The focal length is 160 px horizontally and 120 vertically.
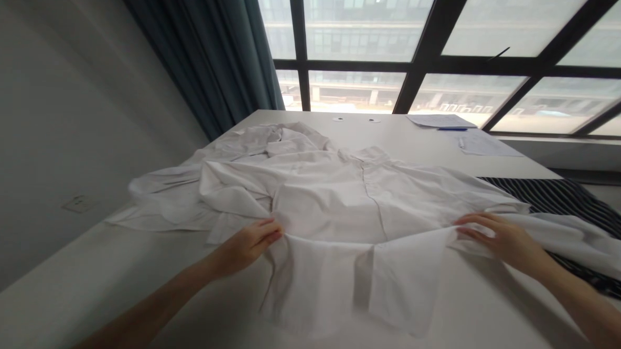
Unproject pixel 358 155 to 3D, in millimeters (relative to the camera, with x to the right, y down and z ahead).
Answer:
(170, -89, 558)

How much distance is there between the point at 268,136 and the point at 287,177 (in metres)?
0.327

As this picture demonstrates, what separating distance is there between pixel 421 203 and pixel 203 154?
27.50 inches

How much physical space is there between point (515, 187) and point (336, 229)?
20.20 inches

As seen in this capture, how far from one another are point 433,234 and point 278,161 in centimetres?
40.6

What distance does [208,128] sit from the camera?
1.420 m

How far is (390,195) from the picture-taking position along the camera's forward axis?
0.407 m

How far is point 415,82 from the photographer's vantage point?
1.065 metres

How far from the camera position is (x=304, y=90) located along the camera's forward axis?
4.133 ft

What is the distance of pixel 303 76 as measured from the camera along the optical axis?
116.7 cm

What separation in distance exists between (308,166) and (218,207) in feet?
0.797

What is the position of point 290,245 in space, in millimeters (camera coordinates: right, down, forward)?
(-30, 149, 273)

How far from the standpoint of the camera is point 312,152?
1.636 ft

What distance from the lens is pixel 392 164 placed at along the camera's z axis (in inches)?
20.06

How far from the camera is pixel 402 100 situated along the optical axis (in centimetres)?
118.7

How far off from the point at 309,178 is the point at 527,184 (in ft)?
1.957

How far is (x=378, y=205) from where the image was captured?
0.332 metres

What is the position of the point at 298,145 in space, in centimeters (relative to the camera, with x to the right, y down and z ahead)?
(-3.7, -13.4, 56.0)
